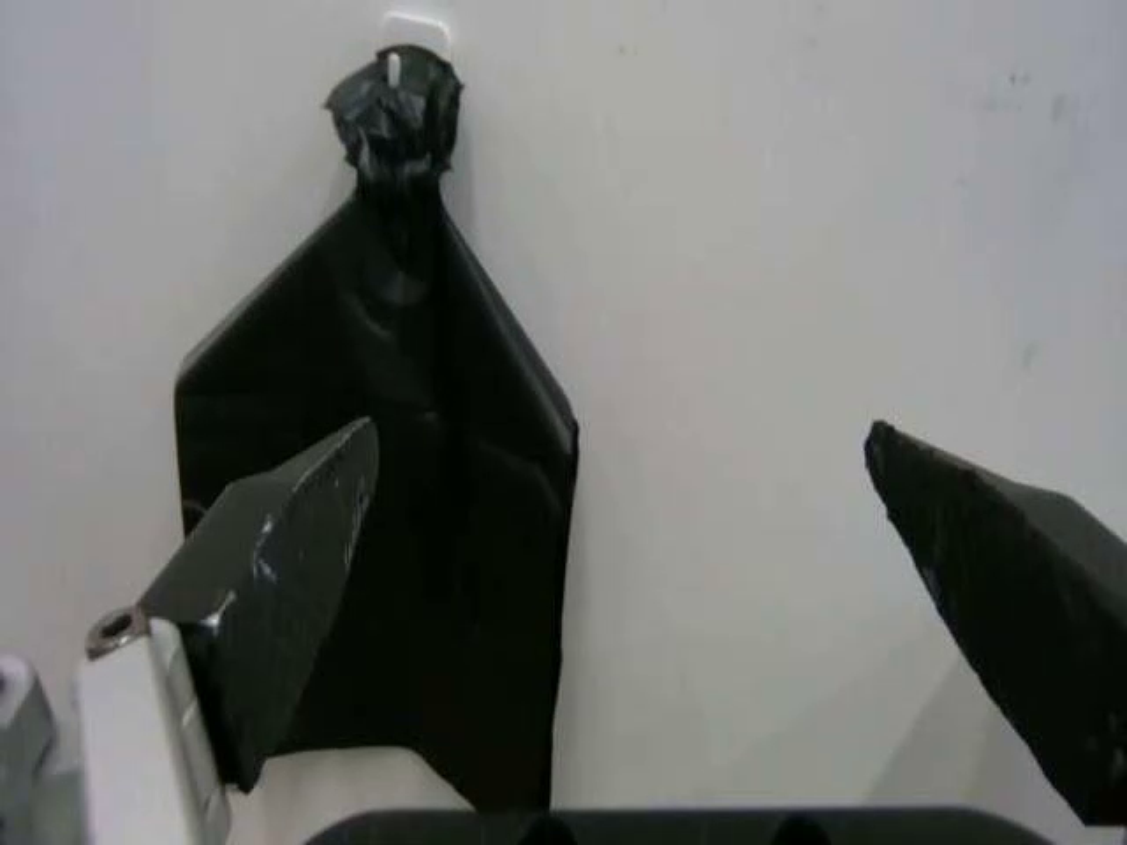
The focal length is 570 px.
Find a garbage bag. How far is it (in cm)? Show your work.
Position in the image: (381, 324)
Opposite edges: (176, 428), (576, 428)
Size in pixels = 576 - 176 = 400 px
Real size ≈ 28.2 cm
Depth = focal length * real size / size in pixels = 570 * 28.2 / 400 = 40.2 cm
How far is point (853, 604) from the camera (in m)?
0.431
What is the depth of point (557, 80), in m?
0.384
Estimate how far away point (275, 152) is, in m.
0.413
